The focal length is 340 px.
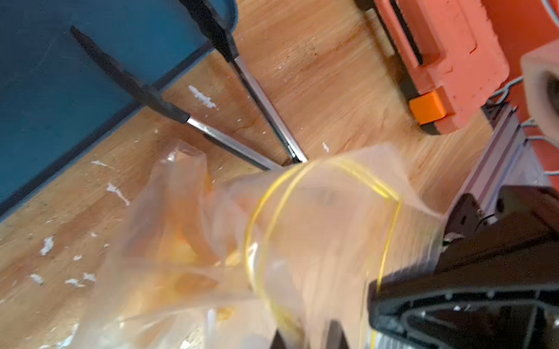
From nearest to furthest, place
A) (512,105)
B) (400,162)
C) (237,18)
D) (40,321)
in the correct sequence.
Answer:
(40,321), (237,18), (400,162), (512,105)

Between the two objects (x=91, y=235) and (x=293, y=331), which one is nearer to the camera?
(x=293, y=331)

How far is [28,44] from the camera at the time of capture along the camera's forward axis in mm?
260

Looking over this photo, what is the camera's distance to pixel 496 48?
470mm

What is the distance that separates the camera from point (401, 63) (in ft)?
1.41

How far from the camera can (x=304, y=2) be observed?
0.38 meters

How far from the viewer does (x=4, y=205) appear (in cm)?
24.9

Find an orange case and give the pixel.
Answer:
[423,10]

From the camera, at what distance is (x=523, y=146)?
0.58 meters

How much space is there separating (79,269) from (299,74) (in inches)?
10.00

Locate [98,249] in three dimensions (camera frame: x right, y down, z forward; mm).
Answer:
(-131, 50, 274)

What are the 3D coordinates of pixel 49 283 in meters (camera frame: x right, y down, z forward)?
(-0.154, 0.068, 0.260)

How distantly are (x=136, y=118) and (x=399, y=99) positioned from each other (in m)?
0.32

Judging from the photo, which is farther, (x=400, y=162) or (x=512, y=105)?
(x=512, y=105)

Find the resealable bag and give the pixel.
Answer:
(295,228)

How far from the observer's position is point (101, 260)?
274 mm

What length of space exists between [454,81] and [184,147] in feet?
1.08

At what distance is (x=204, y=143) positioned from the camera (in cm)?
31.6

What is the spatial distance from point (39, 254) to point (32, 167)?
5.6cm
